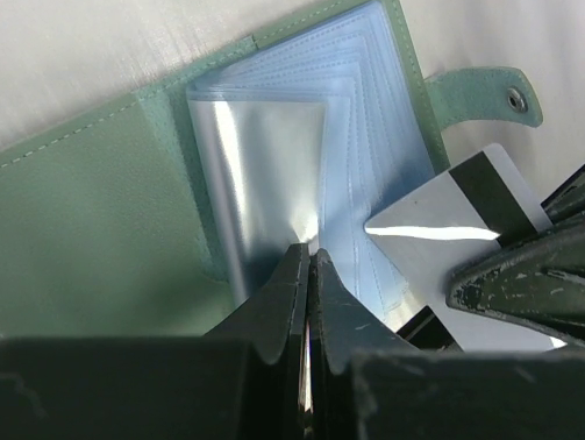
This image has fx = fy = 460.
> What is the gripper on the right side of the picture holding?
It is holding a plastic card with a dark stripe.
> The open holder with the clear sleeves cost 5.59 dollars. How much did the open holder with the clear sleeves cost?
5.59 dollars
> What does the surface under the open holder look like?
Plain, pale and off-white
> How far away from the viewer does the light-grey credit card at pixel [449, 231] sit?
~6.3 in
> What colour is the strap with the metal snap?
Green
